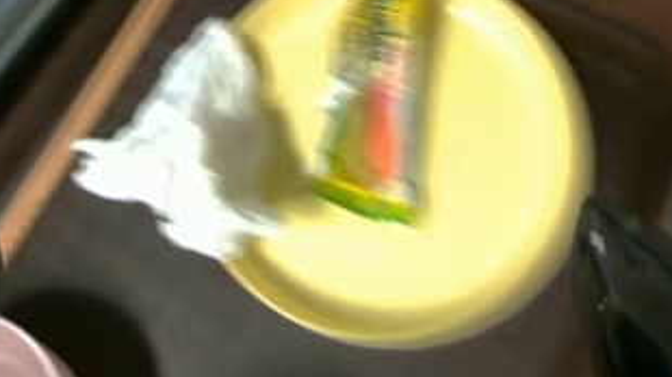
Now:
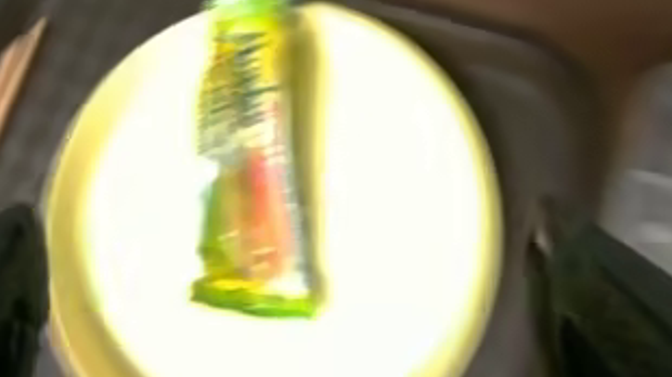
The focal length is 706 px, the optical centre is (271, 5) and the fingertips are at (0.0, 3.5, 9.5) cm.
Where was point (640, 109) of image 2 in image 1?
out of view
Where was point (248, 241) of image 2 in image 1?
[365, 154]
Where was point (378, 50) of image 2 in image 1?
[504, 19]
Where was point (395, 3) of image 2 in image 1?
out of view
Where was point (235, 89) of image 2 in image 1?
[371, 28]
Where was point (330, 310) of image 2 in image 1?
[429, 223]
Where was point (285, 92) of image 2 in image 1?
[416, 40]
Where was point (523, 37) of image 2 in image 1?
[629, 31]
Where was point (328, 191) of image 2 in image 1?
[441, 127]
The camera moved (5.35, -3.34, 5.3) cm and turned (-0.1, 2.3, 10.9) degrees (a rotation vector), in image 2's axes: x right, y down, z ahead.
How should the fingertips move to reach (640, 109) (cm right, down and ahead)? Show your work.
Match in image 1: out of view, so can't triangulate
Estimated depth ≈ 27.8 cm
Right of the camera ≈ 14.7 cm
Down from the camera ≈ 4.1 cm
From the fingertips = (right, down, depth) - fingertips = (14.7, 4.1, 27.8) - (0.0, 3.5, 9.5) = (14.7, 0.6, 18.3) cm
Between the fingers? no
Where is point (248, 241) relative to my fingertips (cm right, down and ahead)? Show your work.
Match in image 1: (365, 154)
Lens distortion: small
Corrected for the turn = (365, 154) rotated by (0.1, -2.3, -10.9) degrees = (363, 134)
Disparity in x = 363 - 248 = 115 px
Pixels from centre = 363 - 271 = 92 px
Depth = (focal length · move right - pixels from centre · move ahead) / disparity = (706 · 5.35 - 92 · 5.3) / 115 = (3777.1 - 487.6) / 115 = 3289.5 / 115 = 28.6 cm
Right of the camera = (x - centre x) · depth / focal length = (248 - 271) · 28.6 / 706 = -0.9 cm
Down from the camera = (y - centre y) · depth / focal length = (241 - 5) · 28.6 / 706 = 9.6 cm
From the fingertips = (right, down, depth) - fingertips = (-0.9, 9.6, 28.6) - (0.0, 3.5, 9.5) = (-0.9, 6.1, 19.1) cm
Between the fingers? no
